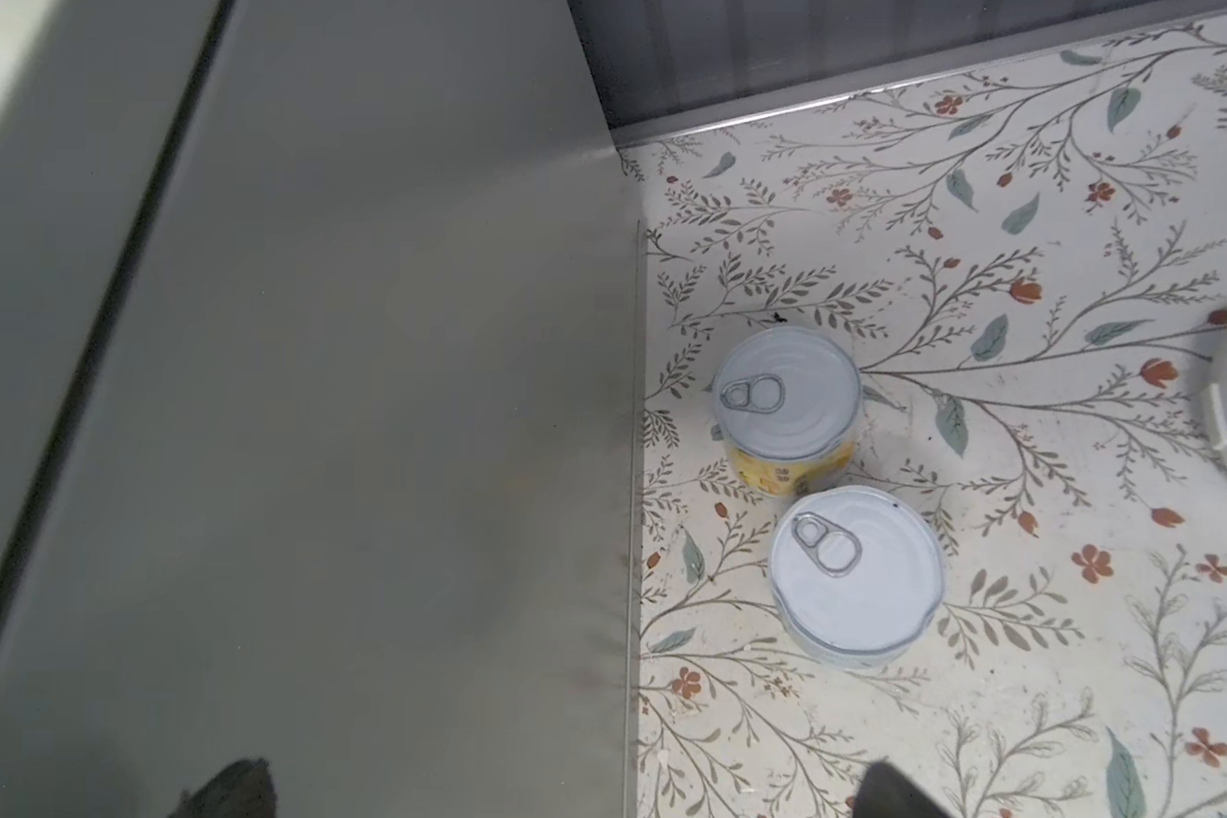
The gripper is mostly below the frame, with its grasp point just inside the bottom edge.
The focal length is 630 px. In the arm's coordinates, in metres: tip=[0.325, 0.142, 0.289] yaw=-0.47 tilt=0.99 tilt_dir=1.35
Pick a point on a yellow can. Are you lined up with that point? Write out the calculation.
Yellow can: at (787, 403)
Going straight down, the gripper lands at: (741, 786)
Error right in the picture ≈ 0.053 m
Error up in the picture ≈ 0.168 m
Picture right, in the arm's axes = (cos(yaw), sin(yaw)) = (cos(-0.47), sin(-0.47)) = (0.892, -0.453)
Picture up, in the arm's axes = (-sin(yaw), cos(yaw)) = (0.453, 0.892)
Move = error right × picture right + error up × picture up = 0.053 × (0.892, -0.453) + 0.168 × (0.453, 0.892) = (0.123, 0.126) m
Goal = tip + move = (0.325, 0.142) + (0.123, 0.126) = (0.448, 0.268) m
Length of the move = √(0.123² + 0.126²) = 0.176 m
Lined up (within 0.02 m)? 0.176 ≥ 0.02, so no
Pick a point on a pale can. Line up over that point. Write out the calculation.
Pale can: at (857, 573)
Going straight down, the gripper lands at: (741, 786)
Error right in the picture ≈ 0.070 m
Error up in the picture ≈ 0.081 m
Picture right, in the arm's axes = (cos(yaw), sin(yaw)) = (cos(-0.47), sin(-0.47)) = (0.892, -0.453)
Picture up, in the arm's axes = (-sin(yaw), cos(yaw)) = (0.453, 0.892)
Move = error right × picture right + error up × picture up = 0.070 × (0.892, -0.453) + 0.081 × (0.453, 0.892) = (0.099, 0.041) m
Goal = tip + move = (0.325, 0.142) + (0.099, 0.041) = (0.424, 0.183) m
Length of the move = √(0.099² + 0.041²) = 0.107 m
Lined up already (within 0.02 m)? 0.107 ≥ 0.02, so no
